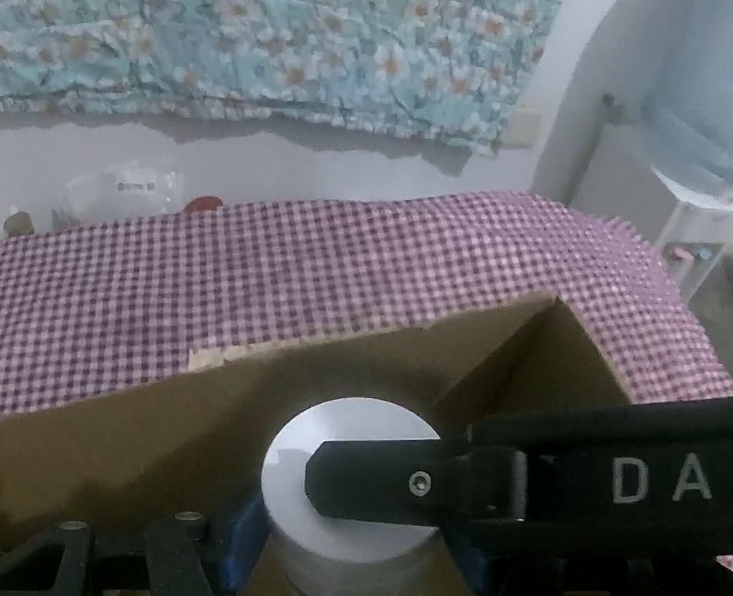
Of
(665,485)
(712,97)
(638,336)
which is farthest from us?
(712,97)

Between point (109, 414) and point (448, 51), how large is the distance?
0.743 metres

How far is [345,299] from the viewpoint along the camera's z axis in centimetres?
32.8

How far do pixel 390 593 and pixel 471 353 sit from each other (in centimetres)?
10.1

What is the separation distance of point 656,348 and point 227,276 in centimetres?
29.1

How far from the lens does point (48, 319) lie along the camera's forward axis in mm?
289

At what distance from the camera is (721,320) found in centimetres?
107.9

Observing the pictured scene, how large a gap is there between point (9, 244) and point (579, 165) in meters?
0.962

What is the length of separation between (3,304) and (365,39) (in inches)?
23.46

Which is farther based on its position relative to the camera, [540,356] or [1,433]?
[540,356]

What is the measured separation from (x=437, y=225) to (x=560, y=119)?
2.174ft

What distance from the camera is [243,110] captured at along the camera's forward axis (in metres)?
0.731

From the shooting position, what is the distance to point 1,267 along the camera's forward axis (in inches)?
12.30

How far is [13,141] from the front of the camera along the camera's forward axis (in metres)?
0.663

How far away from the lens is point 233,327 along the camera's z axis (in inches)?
11.86

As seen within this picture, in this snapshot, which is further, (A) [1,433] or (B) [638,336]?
(B) [638,336]

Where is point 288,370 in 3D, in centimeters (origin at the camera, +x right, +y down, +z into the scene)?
(-2.5, 2.3, 16.9)

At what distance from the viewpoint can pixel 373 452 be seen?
0.108 metres

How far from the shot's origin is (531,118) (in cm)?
87.2

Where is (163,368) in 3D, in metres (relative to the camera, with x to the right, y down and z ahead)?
(-0.112, 0.037, 0.277)

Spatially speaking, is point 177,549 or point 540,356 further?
point 540,356

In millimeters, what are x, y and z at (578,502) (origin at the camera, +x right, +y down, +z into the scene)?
(30, 28, 66)

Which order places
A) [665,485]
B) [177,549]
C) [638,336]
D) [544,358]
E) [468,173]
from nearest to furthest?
[665,485]
[177,549]
[544,358]
[638,336]
[468,173]
